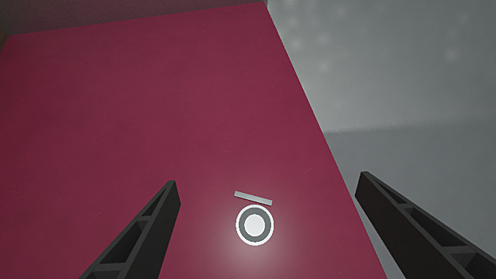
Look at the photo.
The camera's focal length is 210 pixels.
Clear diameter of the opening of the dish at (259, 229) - 49 mm
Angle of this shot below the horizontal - 62°
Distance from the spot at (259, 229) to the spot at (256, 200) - 44 mm
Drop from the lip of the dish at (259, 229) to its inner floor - 13 mm
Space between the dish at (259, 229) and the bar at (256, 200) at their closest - 9 mm
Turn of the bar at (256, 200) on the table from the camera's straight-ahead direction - 74°
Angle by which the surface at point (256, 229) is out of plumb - 90°
